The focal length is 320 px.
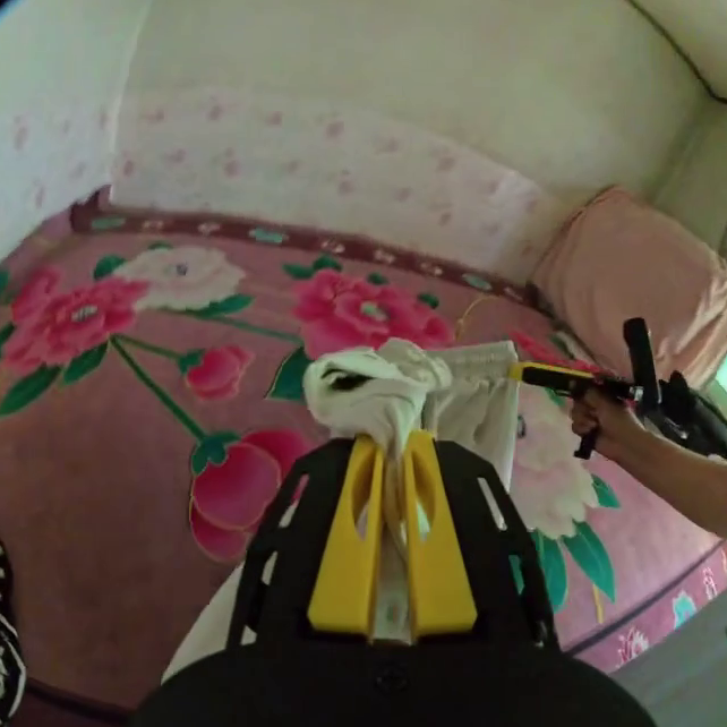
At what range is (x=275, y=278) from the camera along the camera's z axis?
1.008 m

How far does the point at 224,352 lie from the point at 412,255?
1185mm

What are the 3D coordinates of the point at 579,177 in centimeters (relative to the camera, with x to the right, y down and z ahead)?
(115.9, -113.0, 142.6)

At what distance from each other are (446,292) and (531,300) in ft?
2.412

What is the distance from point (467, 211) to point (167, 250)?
137.6cm

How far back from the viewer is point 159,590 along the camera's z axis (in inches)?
10.96

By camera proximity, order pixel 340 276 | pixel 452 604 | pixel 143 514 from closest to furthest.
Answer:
1. pixel 452 604
2. pixel 143 514
3. pixel 340 276

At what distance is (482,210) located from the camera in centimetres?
155.0

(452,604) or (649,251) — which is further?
(649,251)

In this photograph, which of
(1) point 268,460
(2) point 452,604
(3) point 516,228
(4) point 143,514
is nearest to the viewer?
(2) point 452,604

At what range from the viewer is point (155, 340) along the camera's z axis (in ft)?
2.092

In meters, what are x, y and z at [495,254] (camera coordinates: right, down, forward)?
(0.732, -0.652, 1.713)

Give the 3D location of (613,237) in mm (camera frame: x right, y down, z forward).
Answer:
(1302, -761, 1360)

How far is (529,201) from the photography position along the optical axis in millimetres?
1524

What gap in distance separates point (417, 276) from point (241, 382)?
38.27 inches

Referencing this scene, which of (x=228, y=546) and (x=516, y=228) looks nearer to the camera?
(x=228, y=546)

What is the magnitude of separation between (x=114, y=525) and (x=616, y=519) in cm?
100.5

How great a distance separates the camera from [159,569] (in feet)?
0.983

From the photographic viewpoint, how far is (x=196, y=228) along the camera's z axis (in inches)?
48.27

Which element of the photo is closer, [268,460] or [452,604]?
[452,604]

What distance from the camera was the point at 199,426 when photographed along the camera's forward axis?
0.496 m

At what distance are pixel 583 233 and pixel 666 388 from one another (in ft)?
3.438

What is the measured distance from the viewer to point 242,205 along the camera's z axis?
139.8cm
